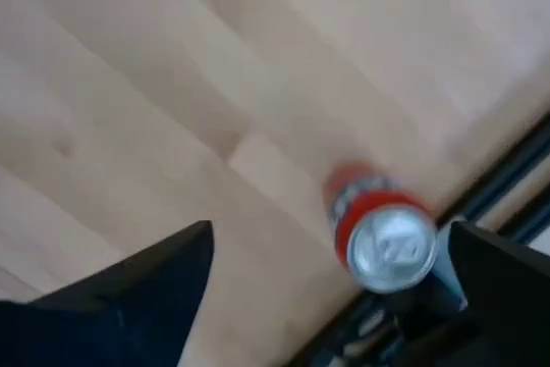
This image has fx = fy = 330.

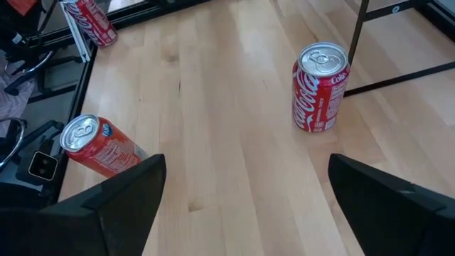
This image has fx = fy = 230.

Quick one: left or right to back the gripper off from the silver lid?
left
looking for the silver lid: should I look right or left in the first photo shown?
right
